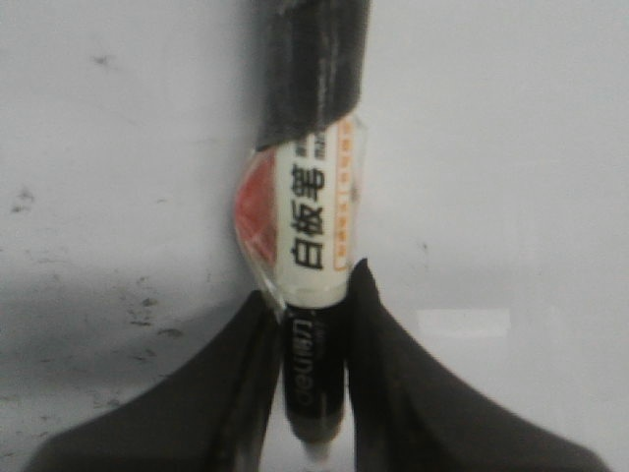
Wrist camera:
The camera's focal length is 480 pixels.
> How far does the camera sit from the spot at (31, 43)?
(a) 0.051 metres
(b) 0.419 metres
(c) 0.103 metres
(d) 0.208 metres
c
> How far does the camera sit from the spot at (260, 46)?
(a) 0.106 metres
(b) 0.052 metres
a
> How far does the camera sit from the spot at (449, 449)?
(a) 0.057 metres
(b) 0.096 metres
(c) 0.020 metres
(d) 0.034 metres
a
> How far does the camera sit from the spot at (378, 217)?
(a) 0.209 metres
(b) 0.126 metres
b
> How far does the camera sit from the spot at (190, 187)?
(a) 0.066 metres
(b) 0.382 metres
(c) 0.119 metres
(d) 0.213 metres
c
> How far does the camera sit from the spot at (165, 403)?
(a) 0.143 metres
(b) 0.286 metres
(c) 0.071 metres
c
